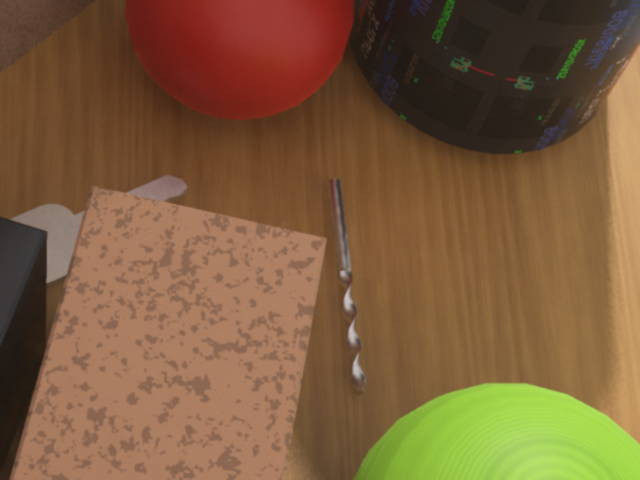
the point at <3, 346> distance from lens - 0.287 m
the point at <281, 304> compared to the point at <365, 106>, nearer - The point at <281, 304>
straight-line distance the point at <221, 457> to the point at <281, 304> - 0.037 m
